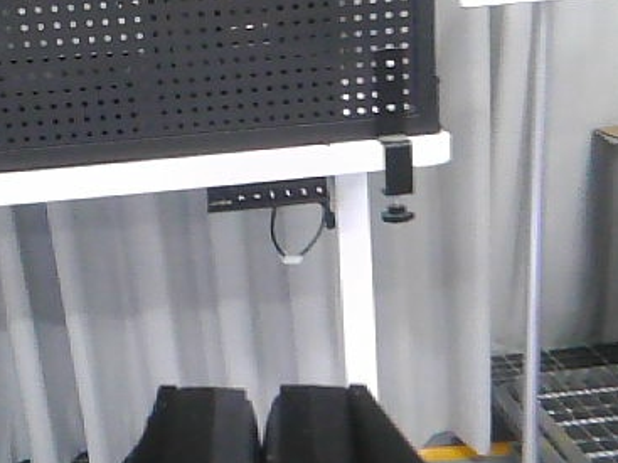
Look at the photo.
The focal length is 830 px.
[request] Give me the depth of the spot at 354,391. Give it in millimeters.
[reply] 114mm
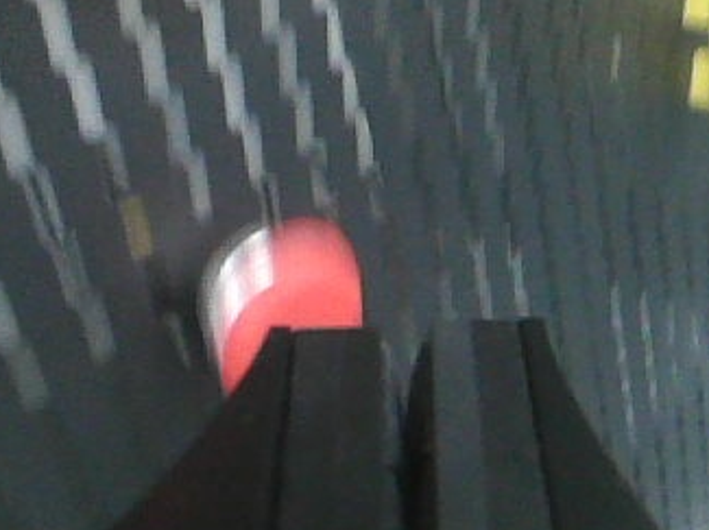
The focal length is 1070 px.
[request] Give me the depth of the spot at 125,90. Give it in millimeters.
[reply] 218mm
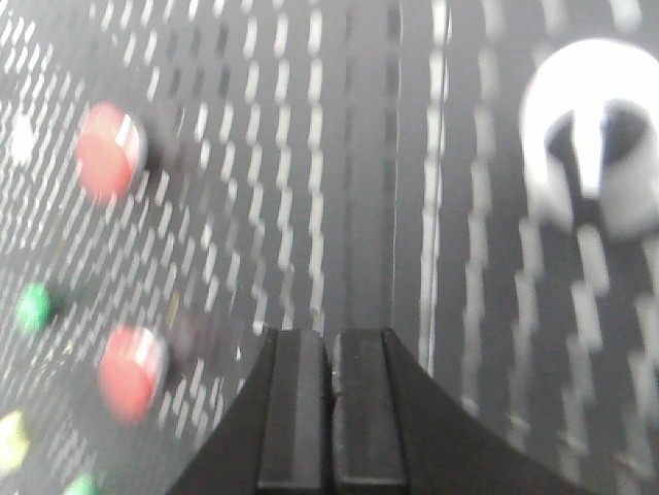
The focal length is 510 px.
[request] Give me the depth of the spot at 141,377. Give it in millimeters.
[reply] 263mm
